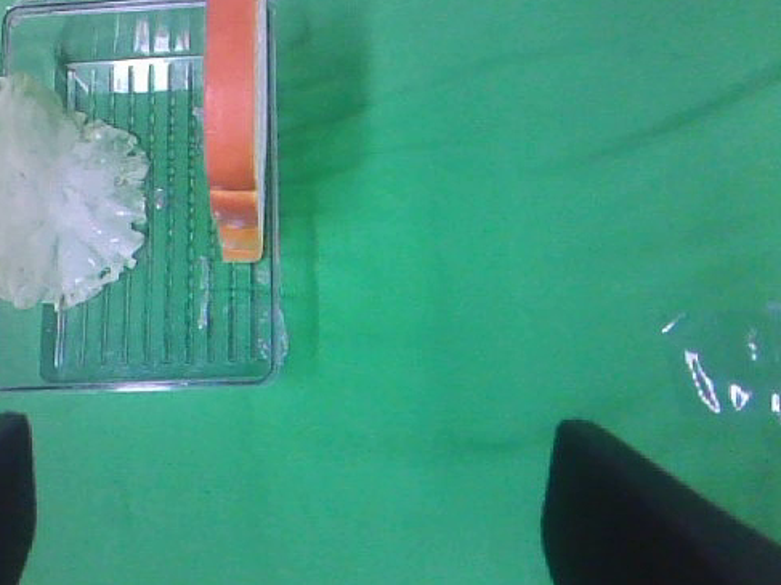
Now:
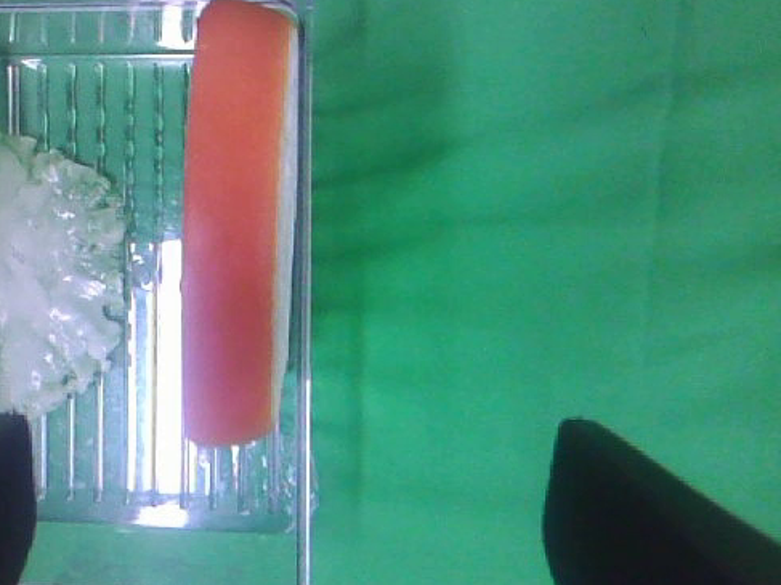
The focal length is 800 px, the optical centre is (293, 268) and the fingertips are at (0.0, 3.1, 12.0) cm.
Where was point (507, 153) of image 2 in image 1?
[408, 105]
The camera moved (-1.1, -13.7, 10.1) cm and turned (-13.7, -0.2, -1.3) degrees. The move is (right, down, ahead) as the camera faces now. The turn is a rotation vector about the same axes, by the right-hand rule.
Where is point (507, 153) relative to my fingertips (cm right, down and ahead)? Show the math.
Match in image 1: (408, 105)
Lens distortion: small
Corrected for the turn = (408, 105) rotated by (13.7, 0.2, 1.3) degrees = (427, -106)
Shift in y = -106 - 153 = -259 px
Pixels from centre = -106 - 268 = -374 px
Depth = (focal length * move down - pixels from centre * move ahead) / shift = (800 * (-13.7) - (-374) * 10.1) / (-259) = (-10960 - (-3777.4)) / (-259) = -7182.6 / (-259) = 27.7 cm
Right of the camera = (x - centre x) * depth / focal length = (507 - 293) * 27.7 / 800 = 7.4 cm
Down from the camera = (y - centre y) * depth / focal length = (153 - 268) * 27.7 / 800 = -4.0 cm
From the fingertips = (right, down, depth) - fingertips = (7.4, -4.0, 27.7) - (0.0, 3.1, 12.0) = (7.4, -7.1, 15.7) cm
Between the fingers? no
